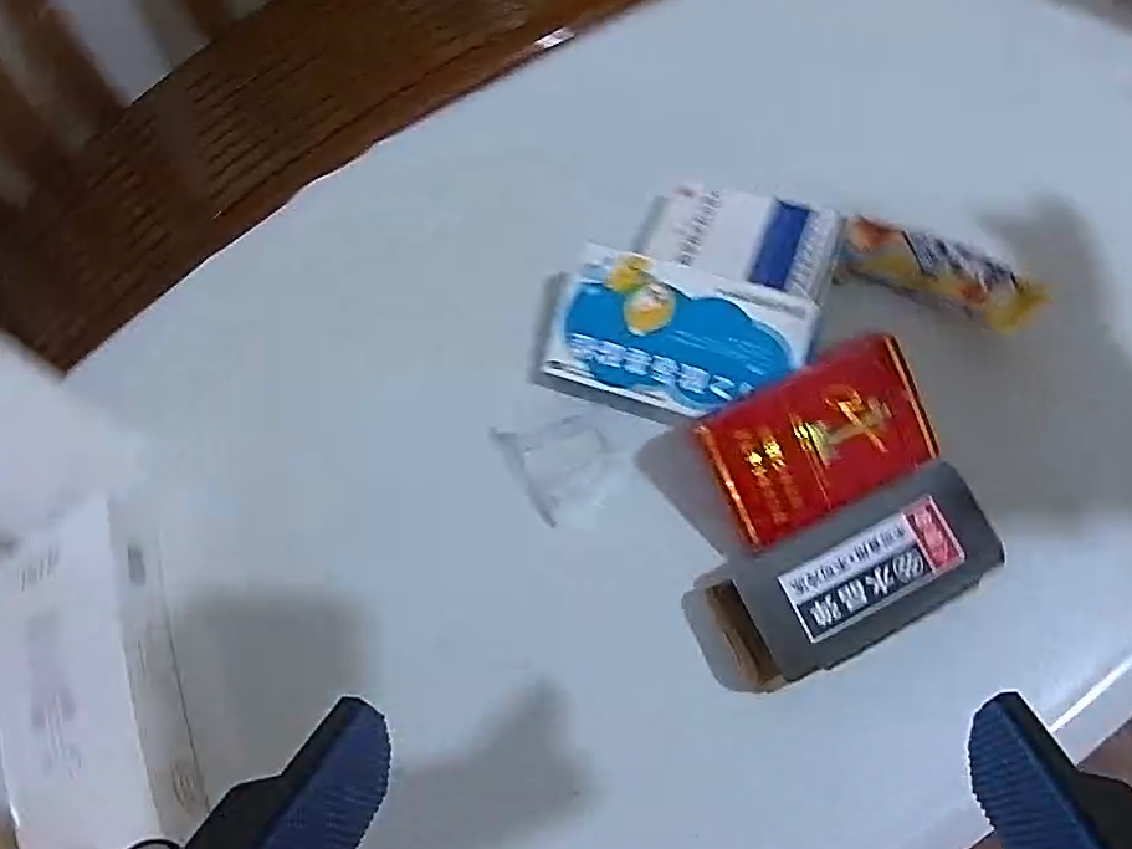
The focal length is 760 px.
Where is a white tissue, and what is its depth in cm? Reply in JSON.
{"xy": [24, 448], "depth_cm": 27.1}
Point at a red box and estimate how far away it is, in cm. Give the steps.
Pixel: (824, 436)
Edges: (786, 376), (852, 500)
Apparent span = sqrt((852 - 786)^2 + (500 - 376)^2) = 140 px
Physical span: about 5.4 cm
Distance from the camera = focal length * physical span / apparent span = 760 * 5.4 / 140 = 29.3 cm
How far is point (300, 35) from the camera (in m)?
0.782
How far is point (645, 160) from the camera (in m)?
0.374
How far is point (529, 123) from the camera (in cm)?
39.1
